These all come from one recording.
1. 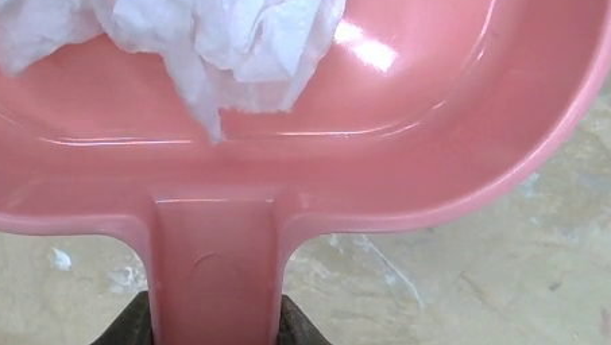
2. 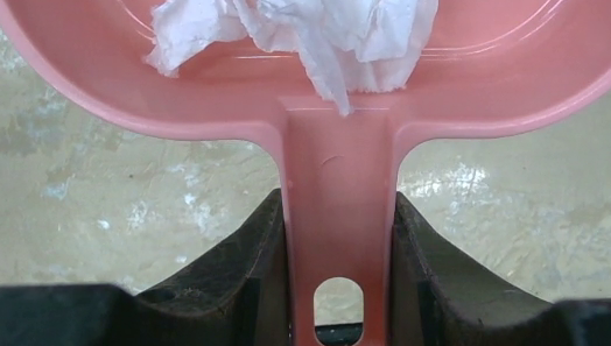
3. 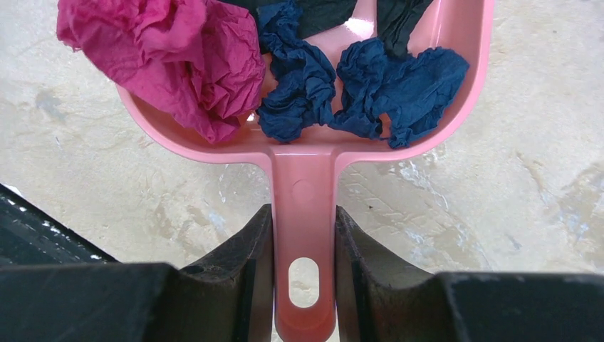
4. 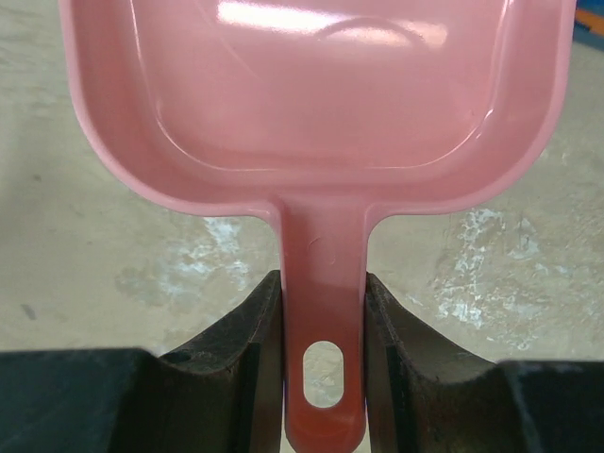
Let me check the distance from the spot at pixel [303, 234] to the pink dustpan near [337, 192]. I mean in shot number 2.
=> Somewhere around 1.3 cm.
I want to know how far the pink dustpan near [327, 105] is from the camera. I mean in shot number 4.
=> 14.0 cm, roughly.
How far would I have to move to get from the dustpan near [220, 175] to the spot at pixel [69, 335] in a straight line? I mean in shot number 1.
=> Around 15.9 cm, point to point.
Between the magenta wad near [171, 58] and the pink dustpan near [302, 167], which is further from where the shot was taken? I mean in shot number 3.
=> The pink dustpan lies farther out.
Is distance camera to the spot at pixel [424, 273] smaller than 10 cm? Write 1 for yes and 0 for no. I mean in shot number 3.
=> 1
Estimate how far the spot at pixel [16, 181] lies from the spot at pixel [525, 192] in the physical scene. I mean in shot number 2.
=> approx 41.8 cm
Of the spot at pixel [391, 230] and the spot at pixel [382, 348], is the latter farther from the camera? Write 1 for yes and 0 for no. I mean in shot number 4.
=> 0
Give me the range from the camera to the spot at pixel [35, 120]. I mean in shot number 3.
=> It's roughly 20.3 cm from the lens.
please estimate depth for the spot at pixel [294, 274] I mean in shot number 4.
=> Approximately 11.9 cm.
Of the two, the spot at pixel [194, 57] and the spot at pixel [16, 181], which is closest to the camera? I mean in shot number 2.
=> That would be the spot at pixel [194, 57].
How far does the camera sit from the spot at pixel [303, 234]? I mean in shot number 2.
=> Depth: 11.8 cm.
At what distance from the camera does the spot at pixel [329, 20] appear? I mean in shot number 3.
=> It's about 13.0 cm away.
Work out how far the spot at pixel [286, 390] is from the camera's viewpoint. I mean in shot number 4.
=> It's roughly 12.4 cm from the lens.
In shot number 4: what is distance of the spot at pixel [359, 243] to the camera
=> About 11.7 cm.
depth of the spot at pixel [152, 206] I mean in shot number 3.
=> The camera is 21.6 cm from the spot at pixel [152, 206].
